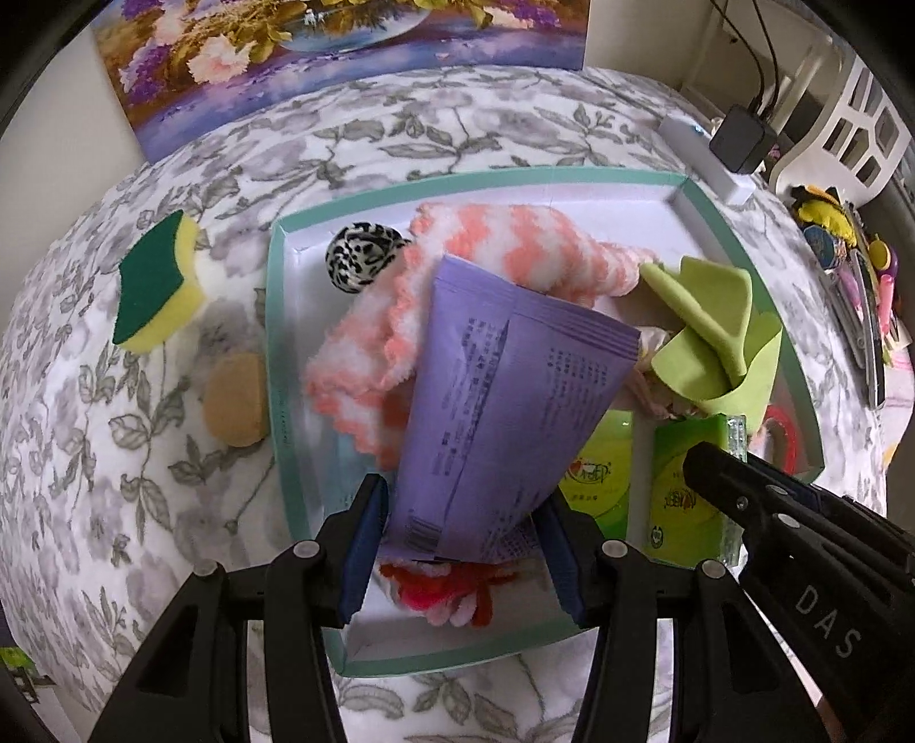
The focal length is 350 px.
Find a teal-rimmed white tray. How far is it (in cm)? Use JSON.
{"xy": [277, 366], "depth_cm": 14.7}
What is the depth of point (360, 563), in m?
0.080
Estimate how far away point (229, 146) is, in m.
0.246
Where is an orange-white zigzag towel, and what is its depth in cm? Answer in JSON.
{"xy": [504, 245], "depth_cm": 9.5}
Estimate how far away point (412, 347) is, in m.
0.093
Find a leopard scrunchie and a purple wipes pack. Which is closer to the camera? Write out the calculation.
Leopard scrunchie: at (359, 257), depth ~ 12.9 cm
Purple wipes pack: at (504, 400), depth ~ 9.0 cm
Comparison: 9.0 < 12.9
Closer: purple wipes pack
